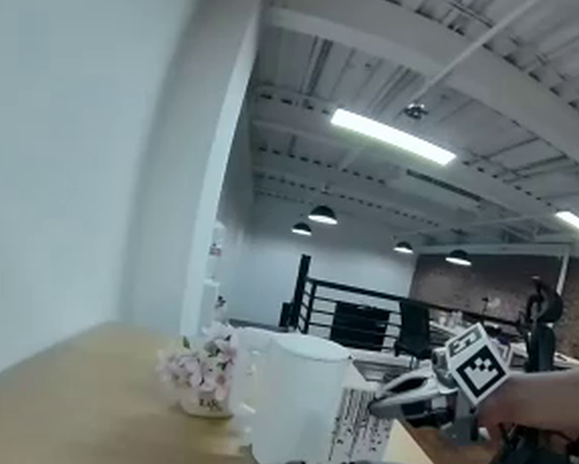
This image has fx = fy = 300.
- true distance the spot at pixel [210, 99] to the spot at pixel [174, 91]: 0.18m
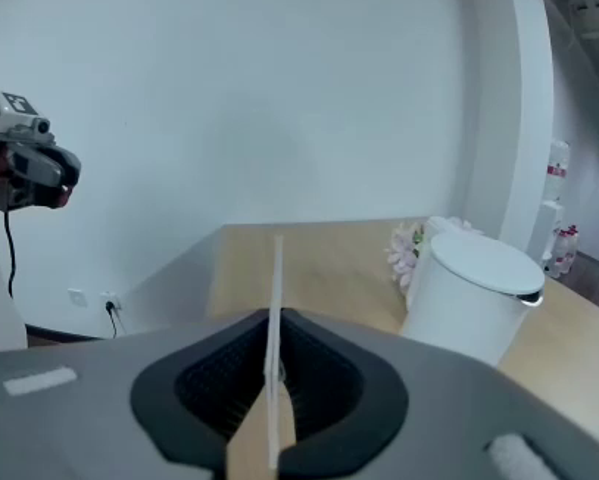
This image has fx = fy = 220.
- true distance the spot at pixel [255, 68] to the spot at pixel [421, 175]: 0.84m
